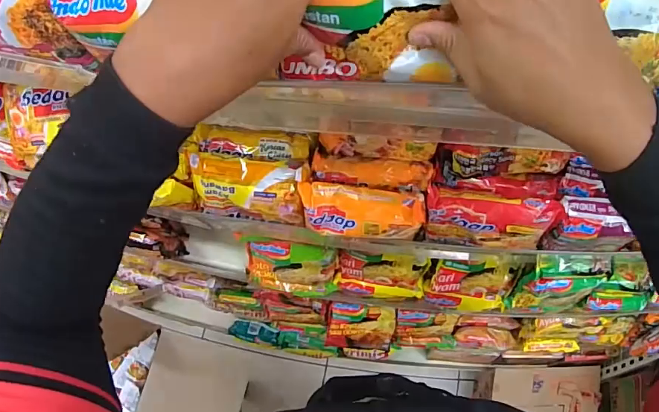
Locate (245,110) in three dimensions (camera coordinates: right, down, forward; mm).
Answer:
(-67, -75, 354)

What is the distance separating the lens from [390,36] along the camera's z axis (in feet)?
0.772

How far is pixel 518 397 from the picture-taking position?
1.087 meters

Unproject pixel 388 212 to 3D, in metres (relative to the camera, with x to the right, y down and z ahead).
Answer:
(0.056, 0.007, 0.437)

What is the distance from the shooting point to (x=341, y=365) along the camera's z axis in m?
1.413

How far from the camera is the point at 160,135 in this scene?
0.188 m

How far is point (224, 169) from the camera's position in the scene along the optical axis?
1.513 ft

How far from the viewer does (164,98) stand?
0.577 feet

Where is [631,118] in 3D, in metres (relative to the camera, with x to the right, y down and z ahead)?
(0.140, -0.032, 0.175)

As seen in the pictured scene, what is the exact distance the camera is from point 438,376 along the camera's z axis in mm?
1372

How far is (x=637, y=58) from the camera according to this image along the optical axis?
21.9cm

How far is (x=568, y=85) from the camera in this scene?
0.583 ft
